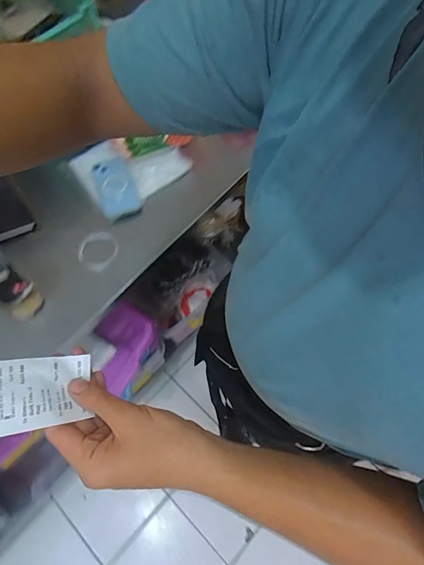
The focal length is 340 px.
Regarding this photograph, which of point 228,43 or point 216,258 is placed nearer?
point 228,43

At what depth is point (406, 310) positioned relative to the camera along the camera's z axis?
7.59 inches

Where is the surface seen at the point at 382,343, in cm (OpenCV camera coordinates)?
(10.4, 3.8, 20.8)

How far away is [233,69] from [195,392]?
1.338 metres

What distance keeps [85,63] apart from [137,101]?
0.157 feet

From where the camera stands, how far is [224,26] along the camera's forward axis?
239 millimetres

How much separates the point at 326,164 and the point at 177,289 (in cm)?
95.7

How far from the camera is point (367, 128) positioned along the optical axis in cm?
20.1

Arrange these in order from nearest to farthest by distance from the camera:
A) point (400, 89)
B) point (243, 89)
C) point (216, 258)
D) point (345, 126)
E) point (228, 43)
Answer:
1. point (400, 89)
2. point (345, 126)
3. point (228, 43)
4. point (243, 89)
5. point (216, 258)

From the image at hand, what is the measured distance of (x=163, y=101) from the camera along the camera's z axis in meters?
0.270

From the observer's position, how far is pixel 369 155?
20.2 cm

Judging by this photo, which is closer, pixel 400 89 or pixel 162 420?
pixel 400 89

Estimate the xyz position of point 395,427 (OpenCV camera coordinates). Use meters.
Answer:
(0.114, 0.090, 0.211)

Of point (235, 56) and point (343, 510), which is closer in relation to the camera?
point (235, 56)

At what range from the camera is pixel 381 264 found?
0.200 m

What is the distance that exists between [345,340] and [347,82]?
6.47 inches

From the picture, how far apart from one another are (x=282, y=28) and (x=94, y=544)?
5.057 ft

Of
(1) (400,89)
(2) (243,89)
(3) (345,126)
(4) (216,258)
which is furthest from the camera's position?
(4) (216,258)

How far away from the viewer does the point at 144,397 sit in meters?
1.355

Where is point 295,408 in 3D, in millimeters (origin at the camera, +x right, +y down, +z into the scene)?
(77, 116, 312)

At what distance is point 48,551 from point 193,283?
1118 millimetres

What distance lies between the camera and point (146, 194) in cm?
76.3

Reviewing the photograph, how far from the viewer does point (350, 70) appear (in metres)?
0.205
